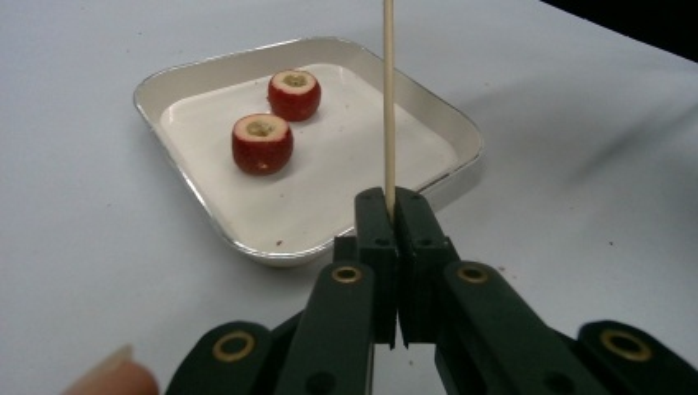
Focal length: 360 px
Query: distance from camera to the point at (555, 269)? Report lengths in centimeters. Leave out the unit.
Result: 16.4
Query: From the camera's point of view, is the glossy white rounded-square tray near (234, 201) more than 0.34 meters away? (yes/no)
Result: no
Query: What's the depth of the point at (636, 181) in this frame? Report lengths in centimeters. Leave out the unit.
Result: 21.5
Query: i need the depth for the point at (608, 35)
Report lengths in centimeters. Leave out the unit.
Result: 38.5
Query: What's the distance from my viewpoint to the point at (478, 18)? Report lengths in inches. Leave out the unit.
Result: 14.6
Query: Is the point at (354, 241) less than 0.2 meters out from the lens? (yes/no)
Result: yes
